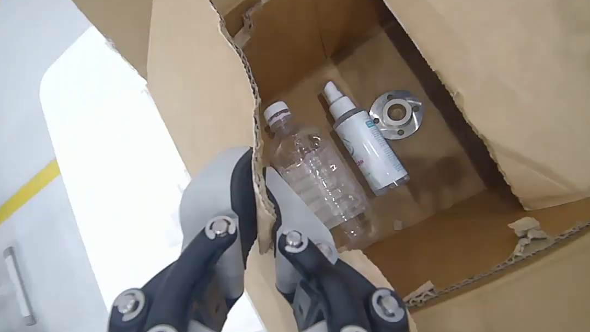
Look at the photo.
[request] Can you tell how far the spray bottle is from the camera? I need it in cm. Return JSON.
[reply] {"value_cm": 27.6}
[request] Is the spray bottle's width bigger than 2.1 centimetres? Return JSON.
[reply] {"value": true}
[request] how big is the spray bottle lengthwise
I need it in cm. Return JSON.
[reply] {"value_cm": 14.4}
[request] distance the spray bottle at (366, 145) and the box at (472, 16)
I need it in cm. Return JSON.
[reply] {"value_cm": 13.8}
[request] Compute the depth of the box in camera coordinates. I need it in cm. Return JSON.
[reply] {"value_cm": 16.5}
